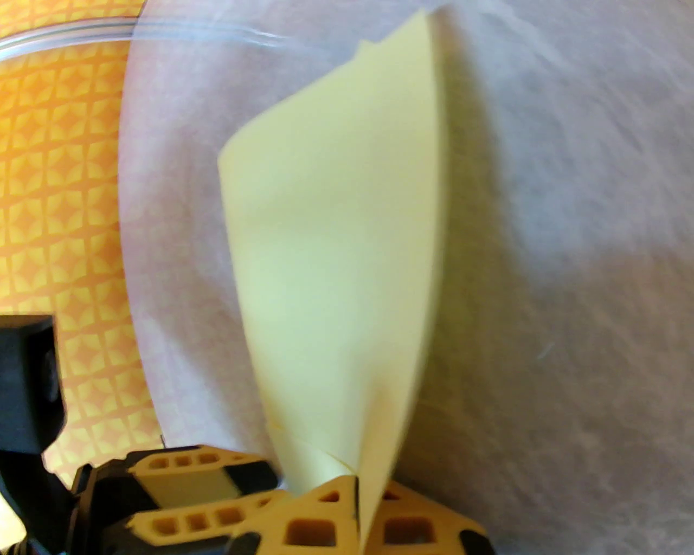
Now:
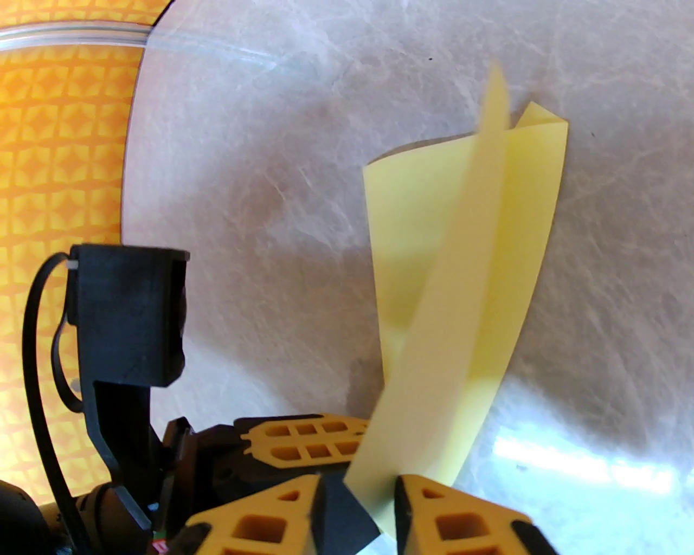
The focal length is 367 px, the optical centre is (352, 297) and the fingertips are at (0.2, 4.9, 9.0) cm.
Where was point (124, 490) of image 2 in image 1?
[37, 542]
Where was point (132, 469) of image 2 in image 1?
[41, 522]
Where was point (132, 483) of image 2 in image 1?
[42, 535]
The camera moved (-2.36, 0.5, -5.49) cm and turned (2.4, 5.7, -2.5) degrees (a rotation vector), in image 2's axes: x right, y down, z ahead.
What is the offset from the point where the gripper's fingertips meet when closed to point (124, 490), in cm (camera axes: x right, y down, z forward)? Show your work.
In image 1: (37, 542)
Lens distortion: too large to triangulate
Estimated depth ≈ 9.9 cm
Right of the camera ≈ -8.5 cm
Down from the camera ≈ 7.2 cm
From the fingertips = (right, down, depth) - fingertips = (-8.5, 7.2, 9.9) - (0.2, 4.9, 9.0) = (-8.7, 2.3, 0.9) cm
Would closing now pinch that exact spot? no
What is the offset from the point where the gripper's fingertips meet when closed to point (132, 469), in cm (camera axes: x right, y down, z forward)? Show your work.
In image 1: (41, 522)
Lens distortion: too large to triangulate
Estimated depth ≈ 10.1 cm
Right of the camera ≈ -8.0 cm
Down from the camera ≈ 6.2 cm
From the fingertips = (right, down, depth) - fingertips = (-8.0, 6.2, 10.1) - (0.2, 4.9, 9.0) = (-8.2, 1.3, 1.1) cm
Would closing now pinch that exact spot? no
